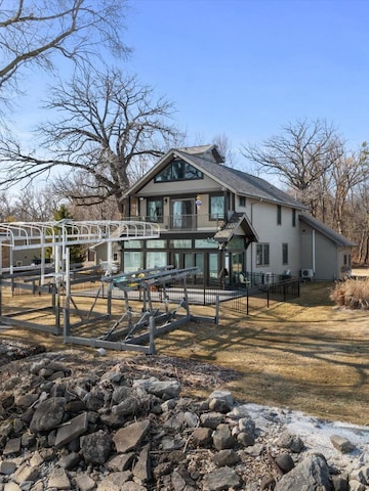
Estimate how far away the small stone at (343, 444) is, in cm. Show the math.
Edge pixels: (330, 436), (353, 451)
Physical size ≈ 34.0 cm
Size in pixels = √((353 − 330)² + (451 − 436)²) = 27 px
Focal length ≈ 400 px
Distance = focal length × physical size / size in pixels = 400 × 34.0 / 27 = 503.7 cm
